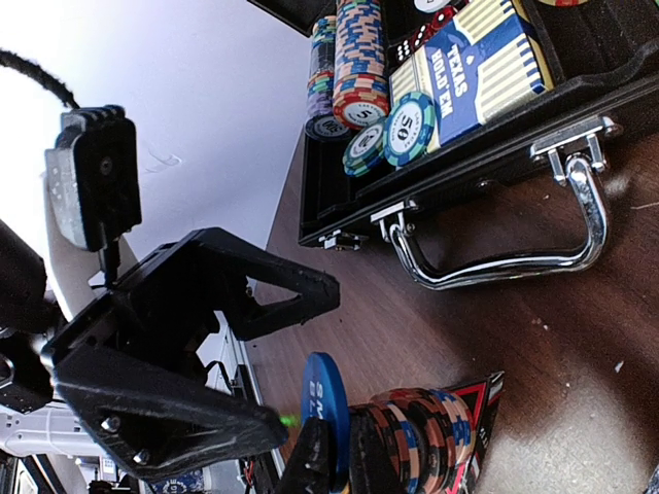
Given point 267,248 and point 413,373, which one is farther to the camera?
point 267,248

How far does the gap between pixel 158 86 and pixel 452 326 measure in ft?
1.32

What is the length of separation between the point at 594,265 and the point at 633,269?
16 millimetres

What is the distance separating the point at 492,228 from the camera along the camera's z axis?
146 millimetres

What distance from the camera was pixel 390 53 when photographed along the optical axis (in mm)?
198

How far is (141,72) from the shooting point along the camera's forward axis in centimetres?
33.9

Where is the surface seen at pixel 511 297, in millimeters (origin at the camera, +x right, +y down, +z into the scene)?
(74, 22, 132)

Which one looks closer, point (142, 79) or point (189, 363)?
point (189, 363)

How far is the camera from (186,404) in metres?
0.09

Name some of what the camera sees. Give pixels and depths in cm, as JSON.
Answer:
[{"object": "open black carry case", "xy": [484, 154], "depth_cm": 11.4}]

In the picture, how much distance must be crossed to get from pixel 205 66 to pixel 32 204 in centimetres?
30.4

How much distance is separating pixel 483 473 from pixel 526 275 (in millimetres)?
91

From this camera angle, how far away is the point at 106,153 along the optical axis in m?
0.11

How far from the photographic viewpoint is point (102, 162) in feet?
0.36

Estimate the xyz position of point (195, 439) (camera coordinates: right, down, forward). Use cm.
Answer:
(-5.1, 7.1, 10.7)

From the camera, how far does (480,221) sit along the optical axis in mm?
153

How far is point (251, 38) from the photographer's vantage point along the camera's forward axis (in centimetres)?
36.2

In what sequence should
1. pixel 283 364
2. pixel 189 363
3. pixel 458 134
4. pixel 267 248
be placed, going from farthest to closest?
pixel 267 248, pixel 283 364, pixel 189 363, pixel 458 134
